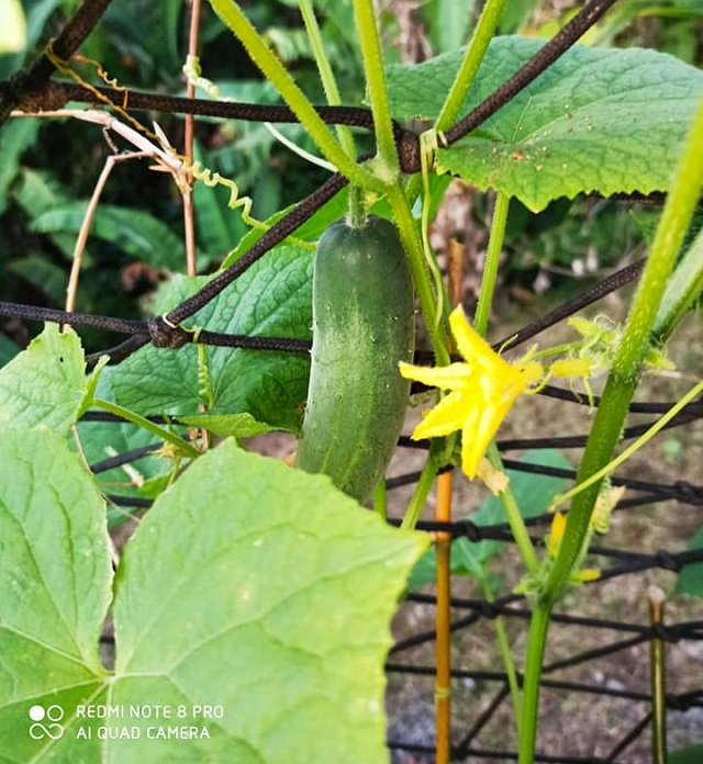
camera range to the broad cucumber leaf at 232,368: 22.5 inches
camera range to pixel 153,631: 16.0 inches
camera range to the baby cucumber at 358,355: 19.1 inches
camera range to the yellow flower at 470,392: 16.8 inches
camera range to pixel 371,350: 19.1 inches
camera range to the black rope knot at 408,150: 18.2 inches
